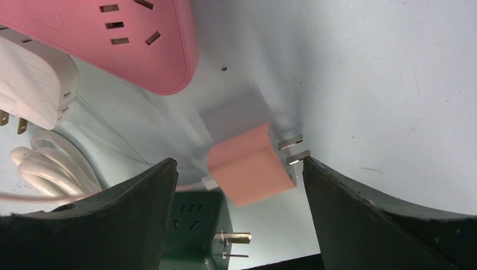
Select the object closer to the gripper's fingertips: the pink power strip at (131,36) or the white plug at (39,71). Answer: pink power strip
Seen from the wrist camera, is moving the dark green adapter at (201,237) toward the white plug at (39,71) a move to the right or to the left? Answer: left
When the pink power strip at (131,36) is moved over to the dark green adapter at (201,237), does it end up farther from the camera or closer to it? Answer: farther
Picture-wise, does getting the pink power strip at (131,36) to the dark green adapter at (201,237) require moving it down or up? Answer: down
